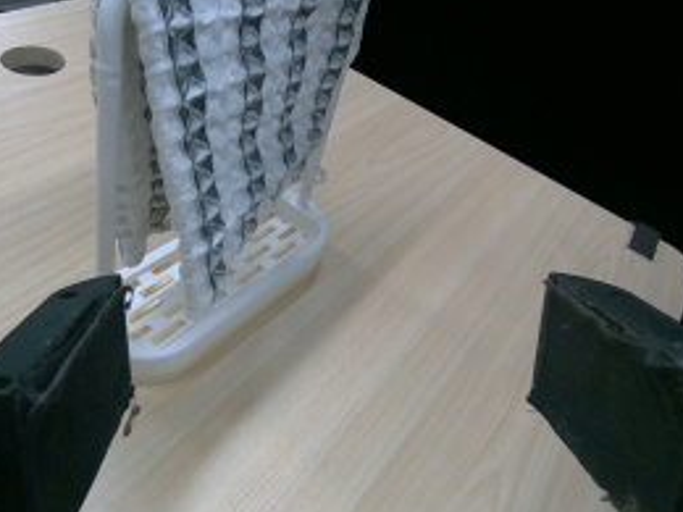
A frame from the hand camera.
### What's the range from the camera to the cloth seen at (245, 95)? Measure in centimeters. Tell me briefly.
Its depth is about 19.8 centimetres.

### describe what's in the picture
Two dark gripper fingers are open over a light wood-grain surface, with a striped, bumpy cloth draped on a white stand with a slotted base at the upper left.

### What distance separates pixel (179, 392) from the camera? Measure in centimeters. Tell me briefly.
It's 27.6 centimetres away.

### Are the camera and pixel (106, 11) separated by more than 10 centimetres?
yes

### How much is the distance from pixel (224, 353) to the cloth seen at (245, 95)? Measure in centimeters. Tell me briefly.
About 15.1 centimetres apart.

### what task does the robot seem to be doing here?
Hanging a cloth up or taking it down

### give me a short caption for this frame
A textured grey and white cloth hangs on a white rack on a light wood table.

